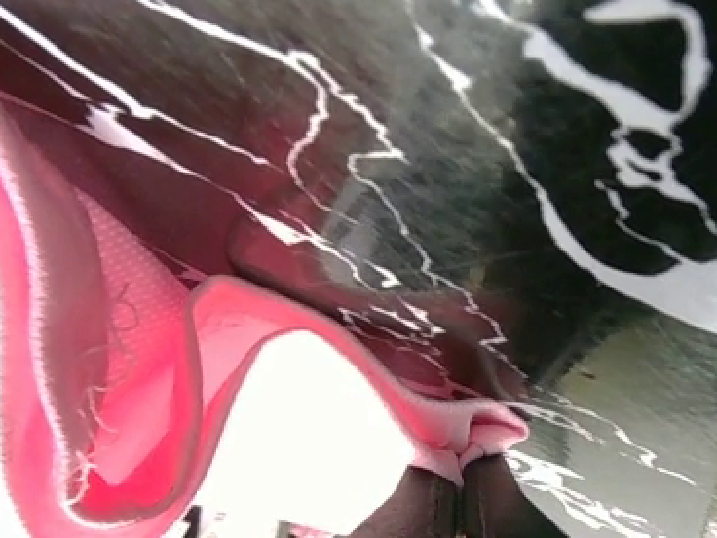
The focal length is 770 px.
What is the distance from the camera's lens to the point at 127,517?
119 mm

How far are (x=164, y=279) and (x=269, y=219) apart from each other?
1.30 inches

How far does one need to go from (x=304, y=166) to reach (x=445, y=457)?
0.198ft

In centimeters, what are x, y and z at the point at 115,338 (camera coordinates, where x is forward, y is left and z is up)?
(11.6, 3.5, -1.0)

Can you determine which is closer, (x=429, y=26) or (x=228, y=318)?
(x=429, y=26)

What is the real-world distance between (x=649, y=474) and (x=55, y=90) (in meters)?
0.103

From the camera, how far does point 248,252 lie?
0.108 metres

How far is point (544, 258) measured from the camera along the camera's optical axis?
0.073 m

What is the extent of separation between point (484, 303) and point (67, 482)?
68mm

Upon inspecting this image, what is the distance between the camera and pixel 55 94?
89 mm

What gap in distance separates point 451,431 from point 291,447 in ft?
0.188

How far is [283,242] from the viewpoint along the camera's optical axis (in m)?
0.099

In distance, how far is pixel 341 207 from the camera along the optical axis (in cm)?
8.3

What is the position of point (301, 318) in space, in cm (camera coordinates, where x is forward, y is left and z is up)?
(11.4, 0.8, -0.7)

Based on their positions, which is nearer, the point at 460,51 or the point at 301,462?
the point at 460,51

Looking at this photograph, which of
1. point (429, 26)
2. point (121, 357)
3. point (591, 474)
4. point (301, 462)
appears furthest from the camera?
point (301, 462)

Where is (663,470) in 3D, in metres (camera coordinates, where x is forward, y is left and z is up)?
(0.117, -0.049, -0.033)

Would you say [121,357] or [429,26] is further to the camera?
[121,357]

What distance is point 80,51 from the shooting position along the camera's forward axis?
78mm

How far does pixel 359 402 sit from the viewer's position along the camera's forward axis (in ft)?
0.431

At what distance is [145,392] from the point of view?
0.400 feet

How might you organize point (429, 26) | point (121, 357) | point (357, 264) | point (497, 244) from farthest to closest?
point (121, 357) > point (357, 264) > point (497, 244) > point (429, 26)

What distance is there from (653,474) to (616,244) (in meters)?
0.072
